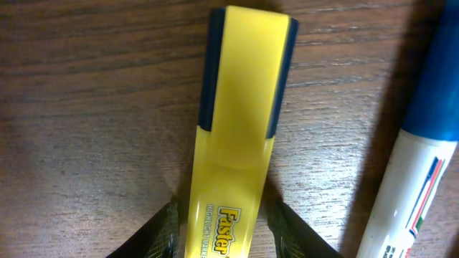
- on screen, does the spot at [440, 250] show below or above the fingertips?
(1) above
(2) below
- (2) below
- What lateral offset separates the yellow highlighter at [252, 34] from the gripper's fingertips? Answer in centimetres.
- 0.7 centimetres right
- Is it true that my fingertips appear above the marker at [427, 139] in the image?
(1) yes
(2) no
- (2) no
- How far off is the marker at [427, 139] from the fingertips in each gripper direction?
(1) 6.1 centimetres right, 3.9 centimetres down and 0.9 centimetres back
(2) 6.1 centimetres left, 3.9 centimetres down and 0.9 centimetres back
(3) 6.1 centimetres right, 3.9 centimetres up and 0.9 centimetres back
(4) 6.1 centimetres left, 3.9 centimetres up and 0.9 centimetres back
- (3) 6.1 centimetres right, 3.9 centimetres up and 0.9 centimetres back
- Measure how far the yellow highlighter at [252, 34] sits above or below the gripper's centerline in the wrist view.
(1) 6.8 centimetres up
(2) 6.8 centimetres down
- (1) 6.8 centimetres up
